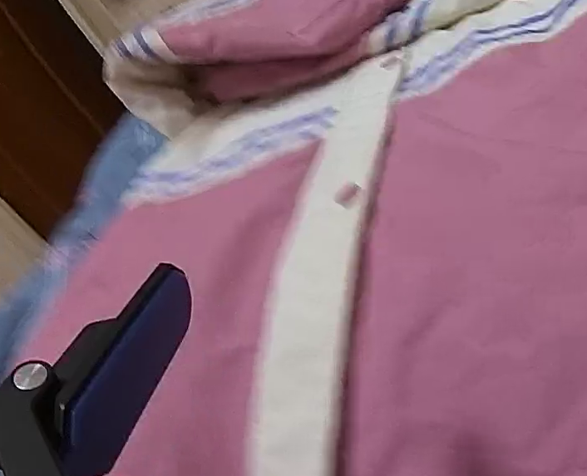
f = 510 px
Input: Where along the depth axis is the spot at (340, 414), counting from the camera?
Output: approximately 8 in
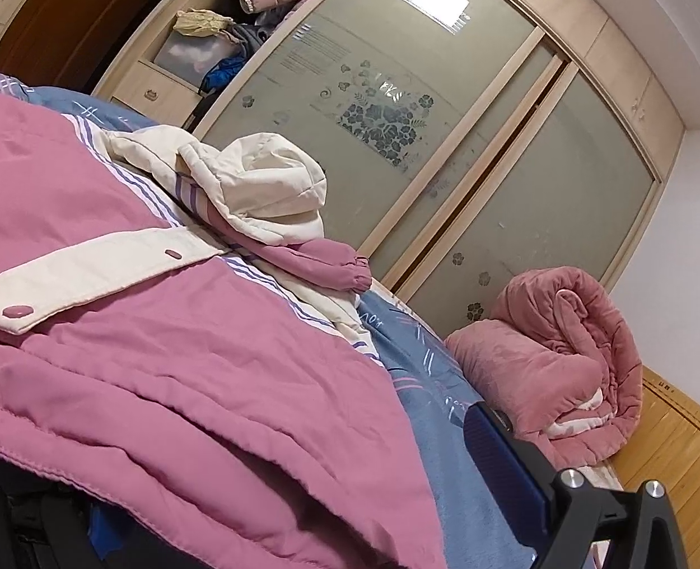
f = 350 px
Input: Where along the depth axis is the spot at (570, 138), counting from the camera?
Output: approximately 47 in
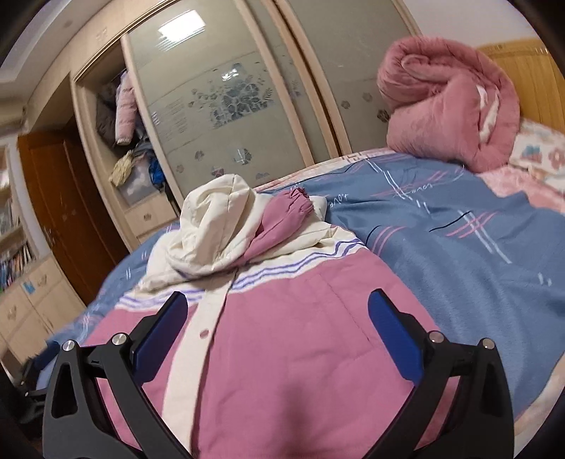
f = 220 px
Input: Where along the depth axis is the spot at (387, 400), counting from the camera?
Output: approximately 5 in
